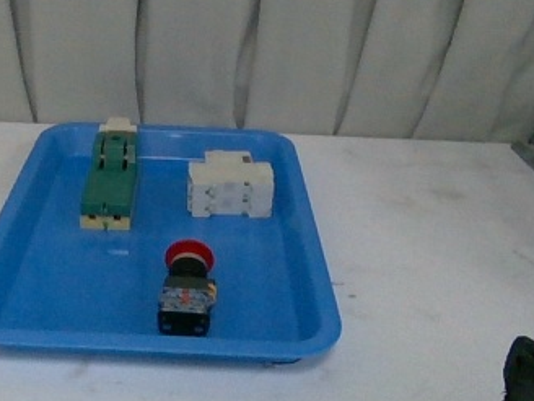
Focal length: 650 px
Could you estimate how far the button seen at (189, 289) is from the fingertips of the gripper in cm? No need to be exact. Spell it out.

Thirty-six centimetres.

